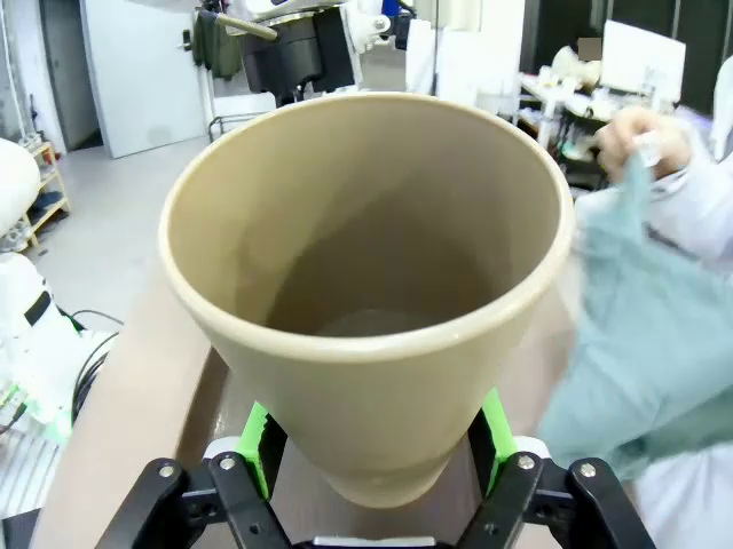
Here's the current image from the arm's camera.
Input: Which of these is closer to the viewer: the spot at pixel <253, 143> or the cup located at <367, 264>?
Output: The spot at pixel <253, 143>
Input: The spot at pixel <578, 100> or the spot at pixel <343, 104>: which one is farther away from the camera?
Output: The spot at pixel <578, 100>
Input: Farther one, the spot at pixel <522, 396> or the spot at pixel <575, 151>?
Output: The spot at pixel <575, 151>
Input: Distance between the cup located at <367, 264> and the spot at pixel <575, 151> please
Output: Approx. 2.592 meters
